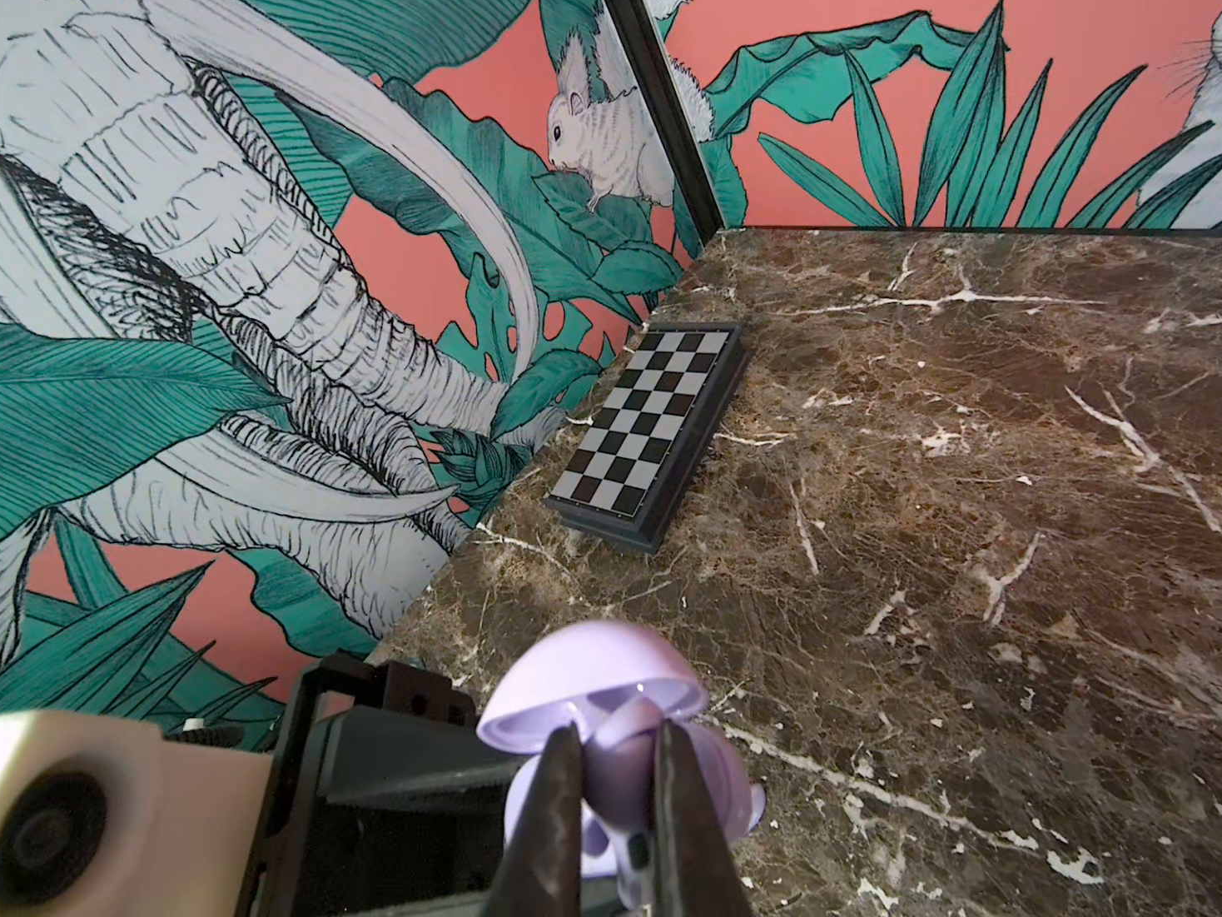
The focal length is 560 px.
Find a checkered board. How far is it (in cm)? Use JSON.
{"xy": [618, 488], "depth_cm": 53.3}
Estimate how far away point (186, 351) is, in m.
0.482
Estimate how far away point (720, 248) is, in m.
0.772
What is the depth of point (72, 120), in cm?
40.4
